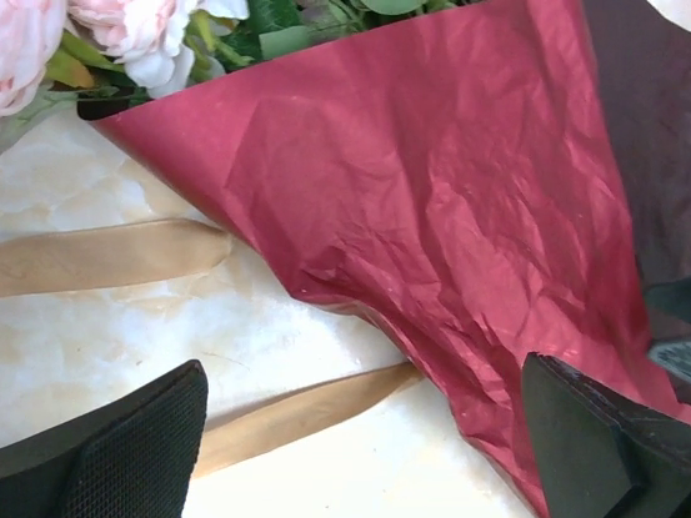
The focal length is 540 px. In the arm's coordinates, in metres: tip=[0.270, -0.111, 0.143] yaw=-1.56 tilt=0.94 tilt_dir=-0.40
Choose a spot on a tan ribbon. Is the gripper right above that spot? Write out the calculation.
Tan ribbon: at (158, 250)
Going straight down, the gripper lands at: (241, 331)
Offset right in the image ~ -0.039 m
Offset up in the image ~ 0.037 m
Image right, in the arm's axes = (cos(yaw), sin(yaw)) = (cos(-1.56), sin(-1.56)) = (0.011, -1.000)
Image up, in the arm's axes = (-sin(yaw), cos(yaw)) = (1.000, 0.011)
Move = offset right * image right + offset up * image up = -0.039 * (0.011, -1.000) + 0.037 * (1.000, 0.011) = (0.037, 0.039) m
Target = tip + move = (0.270, -0.111) + (0.037, 0.039) = (0.307, -0.072) m
Distance to move = sqrt(0.037**2 + 0.039**2) = 0.054 m
Lined up (within 0.02 m)? 0.054 >= 0.02, so no
